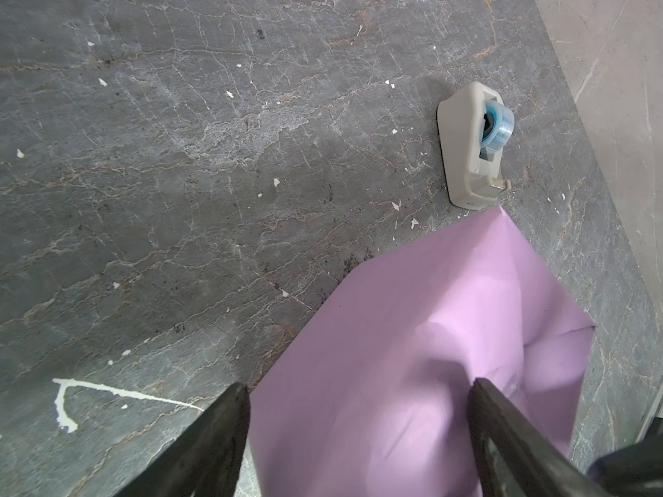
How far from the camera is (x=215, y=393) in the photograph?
0.590 ft

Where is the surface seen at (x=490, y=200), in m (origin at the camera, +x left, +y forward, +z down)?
(-0.170, 0.288, -0.048)

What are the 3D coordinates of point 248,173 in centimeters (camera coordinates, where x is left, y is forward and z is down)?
(5.9, 21.3, -5.2)

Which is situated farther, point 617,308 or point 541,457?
point 617,308

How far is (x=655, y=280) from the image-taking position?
502 millimetres

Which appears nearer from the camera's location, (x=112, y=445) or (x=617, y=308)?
(x=112, y=445)

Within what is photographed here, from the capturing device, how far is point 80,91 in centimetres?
18.1

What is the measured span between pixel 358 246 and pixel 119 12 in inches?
8.68

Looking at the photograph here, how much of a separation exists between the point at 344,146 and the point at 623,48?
0.618m

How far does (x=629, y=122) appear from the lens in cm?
47.7

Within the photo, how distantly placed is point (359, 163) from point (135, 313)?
0.623 ft

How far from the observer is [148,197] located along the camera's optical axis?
0.185m

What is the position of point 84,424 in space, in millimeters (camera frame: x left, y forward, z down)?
(119, 156, 80)

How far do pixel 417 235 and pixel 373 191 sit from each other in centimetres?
5.9

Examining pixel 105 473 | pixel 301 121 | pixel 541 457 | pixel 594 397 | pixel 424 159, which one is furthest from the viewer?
pixel 594 397

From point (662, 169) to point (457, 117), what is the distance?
498 millimetres

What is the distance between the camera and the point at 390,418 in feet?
0.266

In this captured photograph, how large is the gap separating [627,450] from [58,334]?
23.7cm

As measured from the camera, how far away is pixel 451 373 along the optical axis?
0.090 metres

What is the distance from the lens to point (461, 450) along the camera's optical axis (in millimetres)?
85

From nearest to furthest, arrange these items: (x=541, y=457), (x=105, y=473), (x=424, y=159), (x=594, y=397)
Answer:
(x=541, y=457)
(x=105, y=473)
(x=424, y=159)
(x=594, y=397)

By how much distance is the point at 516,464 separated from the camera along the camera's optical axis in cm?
6.6
